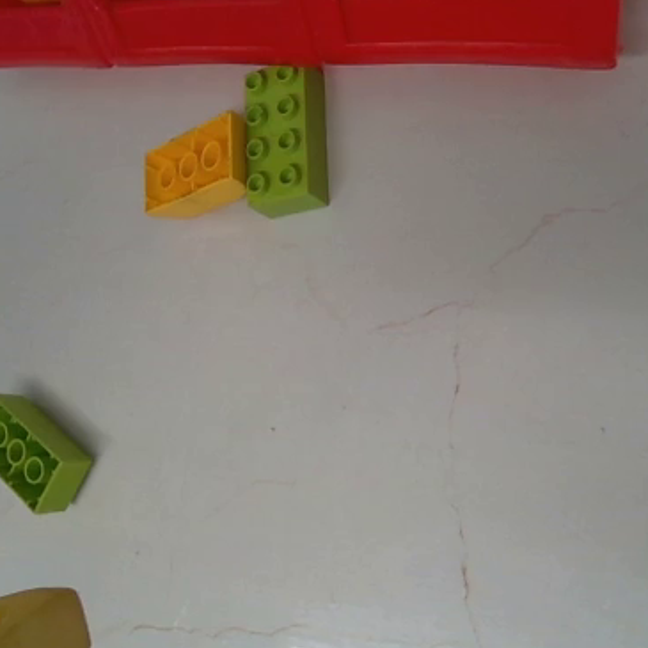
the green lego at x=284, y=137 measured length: 6.4 centimeters
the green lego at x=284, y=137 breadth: 3.5 centimeters
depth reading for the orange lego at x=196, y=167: 31.7 centimeters
